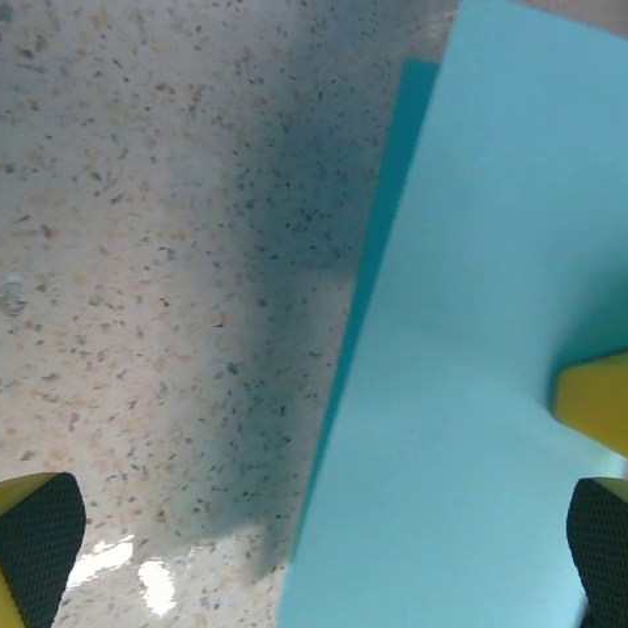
Operator: Check the distance from my fingertips to the paper located at (561, 173). Answer in a sentence.
Robot: The paper located at (561, 173) is 4.1 inches away.
